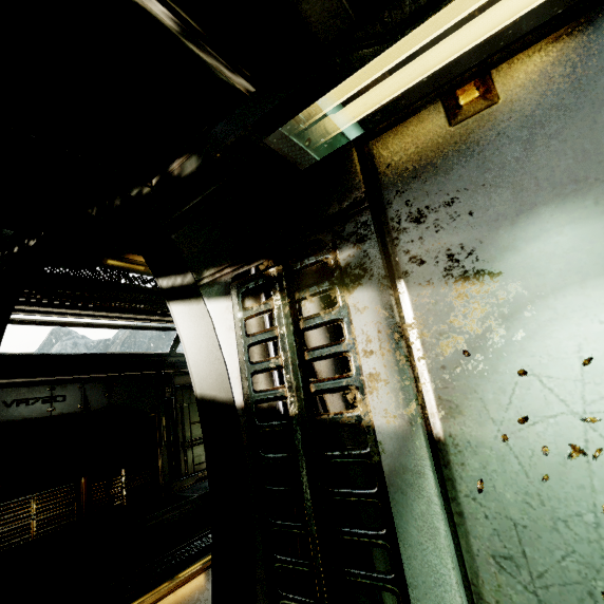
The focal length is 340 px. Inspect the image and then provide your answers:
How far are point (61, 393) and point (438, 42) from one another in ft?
25.5

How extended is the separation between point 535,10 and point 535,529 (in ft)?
4.56

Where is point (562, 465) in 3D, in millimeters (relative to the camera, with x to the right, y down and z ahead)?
(651, 409, 856)

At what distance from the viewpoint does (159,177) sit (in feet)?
6.74

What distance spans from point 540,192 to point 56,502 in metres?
8.14

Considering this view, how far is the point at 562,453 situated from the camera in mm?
859

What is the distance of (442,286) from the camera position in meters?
1.07

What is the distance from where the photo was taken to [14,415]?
18.7 ft

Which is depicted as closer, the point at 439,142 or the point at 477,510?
the point at 477,510

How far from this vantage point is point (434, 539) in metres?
0.97

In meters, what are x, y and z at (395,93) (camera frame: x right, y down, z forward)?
(0.30, -0.67, 1.10)

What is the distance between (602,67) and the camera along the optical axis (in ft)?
2.96

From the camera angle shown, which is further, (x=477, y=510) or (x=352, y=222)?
(x=352, y=222)

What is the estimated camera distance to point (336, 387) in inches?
48.9

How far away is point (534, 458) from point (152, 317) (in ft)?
21.8

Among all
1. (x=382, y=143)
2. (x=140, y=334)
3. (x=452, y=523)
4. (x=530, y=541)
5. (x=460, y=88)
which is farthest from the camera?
(x=140, y=334)

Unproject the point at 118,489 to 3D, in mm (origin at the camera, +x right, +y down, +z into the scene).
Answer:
(-3775, 3862, 6824)

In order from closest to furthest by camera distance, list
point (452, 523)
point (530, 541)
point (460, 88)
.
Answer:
point (530, 541) → point (452, 523) → point (460, 88)

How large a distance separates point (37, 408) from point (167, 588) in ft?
12.9

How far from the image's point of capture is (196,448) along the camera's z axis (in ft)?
27.5

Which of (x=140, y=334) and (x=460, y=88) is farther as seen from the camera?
(x=140, y=334)

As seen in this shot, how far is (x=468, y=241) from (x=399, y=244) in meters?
0.21

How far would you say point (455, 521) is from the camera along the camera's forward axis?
97 cm
